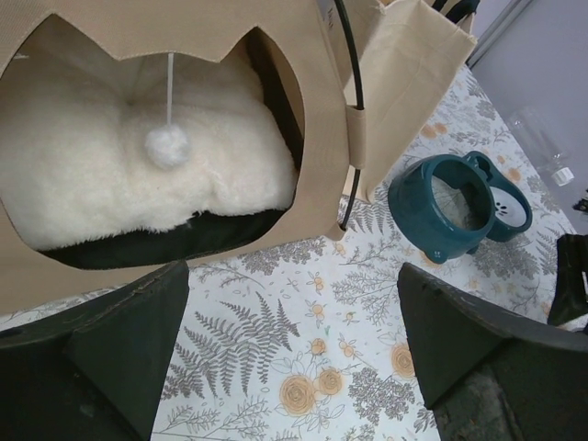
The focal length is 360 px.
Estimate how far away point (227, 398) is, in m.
0.357
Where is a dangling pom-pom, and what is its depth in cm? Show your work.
Location: (168, 146)
Edge pixels: (161, 127), (175, 166)
Span in the image = sqrt((175 - 161)^2 + (166 - 127)^2) = 41 px
True span ≈ 3.6 cm
Depth = focal length * true span / span in the image = 360 * 3.6 / 41 = 31.6 cm
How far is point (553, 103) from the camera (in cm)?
74.9
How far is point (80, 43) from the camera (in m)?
0.364
